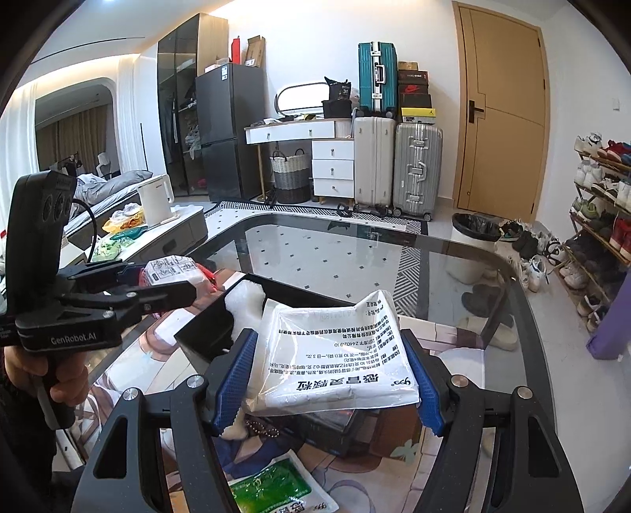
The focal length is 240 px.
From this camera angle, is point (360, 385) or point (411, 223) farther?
point (411, 223)

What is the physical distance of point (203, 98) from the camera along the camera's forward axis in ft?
5.520

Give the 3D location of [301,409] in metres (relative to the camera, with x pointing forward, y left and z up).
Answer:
(0.091, 0.011, -0.057)

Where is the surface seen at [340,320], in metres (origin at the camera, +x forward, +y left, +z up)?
(0.118, -0.006, -0.023)

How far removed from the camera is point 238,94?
1.675m

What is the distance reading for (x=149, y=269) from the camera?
0.155 m

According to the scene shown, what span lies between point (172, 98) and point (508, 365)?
3358mm

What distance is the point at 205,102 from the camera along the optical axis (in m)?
1.708

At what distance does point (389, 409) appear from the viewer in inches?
8.10

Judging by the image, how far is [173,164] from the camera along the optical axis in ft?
7.673

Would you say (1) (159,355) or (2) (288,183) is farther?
(2) (288,183)

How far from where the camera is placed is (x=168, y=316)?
311 mm

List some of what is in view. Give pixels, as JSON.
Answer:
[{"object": "green-and-white pouch", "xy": [275, 489]}]

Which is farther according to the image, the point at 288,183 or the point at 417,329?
the point at 288,183

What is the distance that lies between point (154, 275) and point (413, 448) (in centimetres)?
26.2

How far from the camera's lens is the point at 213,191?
2.301 metres

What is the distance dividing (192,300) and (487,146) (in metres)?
2.386

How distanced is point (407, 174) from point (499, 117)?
1.148 metres
